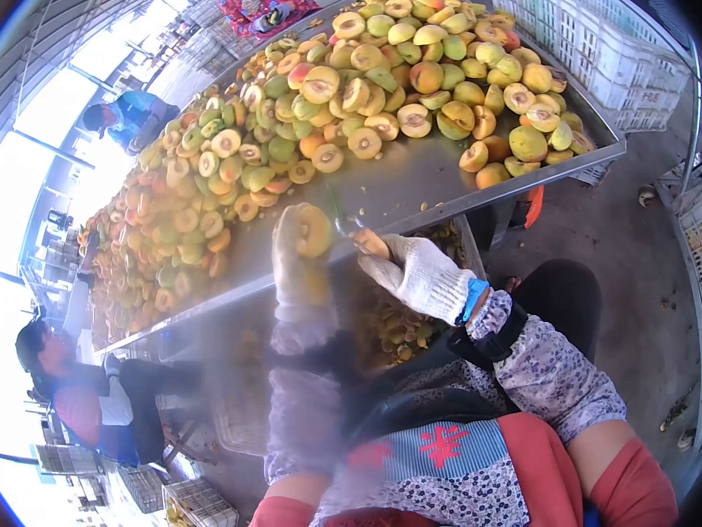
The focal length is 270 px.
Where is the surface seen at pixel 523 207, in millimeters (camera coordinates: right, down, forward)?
(393, -130, 515)

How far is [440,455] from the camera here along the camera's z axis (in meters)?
0.191

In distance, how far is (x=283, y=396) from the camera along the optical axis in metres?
0.289

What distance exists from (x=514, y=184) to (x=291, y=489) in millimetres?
474

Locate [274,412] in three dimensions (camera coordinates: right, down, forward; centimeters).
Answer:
(-9.4, 18.3, 28.7)

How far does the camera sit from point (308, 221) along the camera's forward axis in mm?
317

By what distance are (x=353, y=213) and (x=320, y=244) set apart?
6.53 inches

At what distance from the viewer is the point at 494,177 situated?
0.351 meters

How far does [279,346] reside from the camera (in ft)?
0.997

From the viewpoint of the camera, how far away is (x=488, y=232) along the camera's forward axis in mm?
601

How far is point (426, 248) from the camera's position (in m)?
0.281

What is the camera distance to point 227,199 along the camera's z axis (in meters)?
0.542

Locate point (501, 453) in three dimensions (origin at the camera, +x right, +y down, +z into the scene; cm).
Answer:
(13.1, 16.4, 16.3)

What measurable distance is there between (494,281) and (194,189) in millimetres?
791

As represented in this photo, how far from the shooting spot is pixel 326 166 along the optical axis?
0.486 meters
